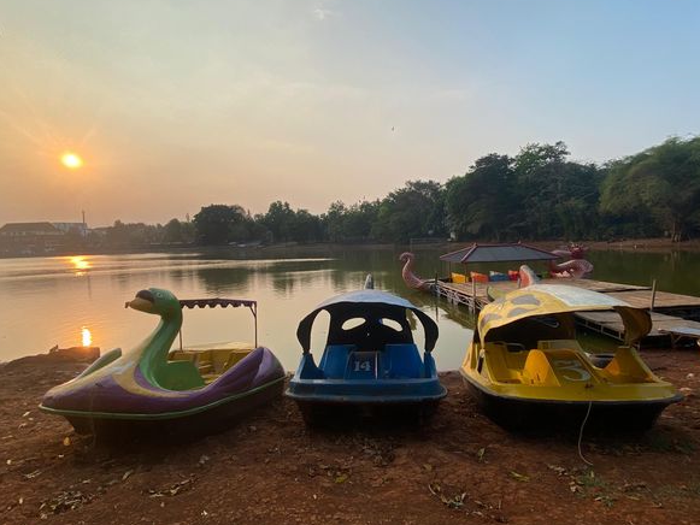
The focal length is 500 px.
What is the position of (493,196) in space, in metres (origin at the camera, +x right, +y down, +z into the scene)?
(16.99, -7.76, 58.58)

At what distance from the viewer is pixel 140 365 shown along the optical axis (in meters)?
4.96

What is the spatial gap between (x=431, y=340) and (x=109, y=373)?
3585mm

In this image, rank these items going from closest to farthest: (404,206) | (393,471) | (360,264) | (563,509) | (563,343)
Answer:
(563,509) → (393,471) → (563,343) → (360,264) → (404,206)

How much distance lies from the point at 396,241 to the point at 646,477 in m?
69.2

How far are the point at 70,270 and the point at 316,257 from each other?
84.4ft

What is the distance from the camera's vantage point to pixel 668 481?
4.04 meters

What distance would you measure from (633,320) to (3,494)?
628cm

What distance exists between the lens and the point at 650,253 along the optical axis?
40.0 metres

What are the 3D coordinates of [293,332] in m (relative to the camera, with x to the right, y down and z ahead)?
(-1.65, 2.06, 14.42)

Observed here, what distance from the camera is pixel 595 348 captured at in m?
11.1

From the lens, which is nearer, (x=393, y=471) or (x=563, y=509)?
(x=563, y=509)

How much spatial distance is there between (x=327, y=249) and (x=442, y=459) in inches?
2893

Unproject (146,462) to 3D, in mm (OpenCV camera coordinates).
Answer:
(-1903, 1876, 4631)

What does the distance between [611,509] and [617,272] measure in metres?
25.7

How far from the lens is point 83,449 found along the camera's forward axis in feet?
16.2

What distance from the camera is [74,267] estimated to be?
50.7 m

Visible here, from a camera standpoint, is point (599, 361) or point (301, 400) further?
point (599, 361)

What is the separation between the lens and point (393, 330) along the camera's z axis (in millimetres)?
6976

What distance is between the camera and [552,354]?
573 cm

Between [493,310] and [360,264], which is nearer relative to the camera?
[493,310]

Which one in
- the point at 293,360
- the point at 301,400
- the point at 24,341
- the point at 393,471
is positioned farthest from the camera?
the point at 24,341

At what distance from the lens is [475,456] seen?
4.69 m
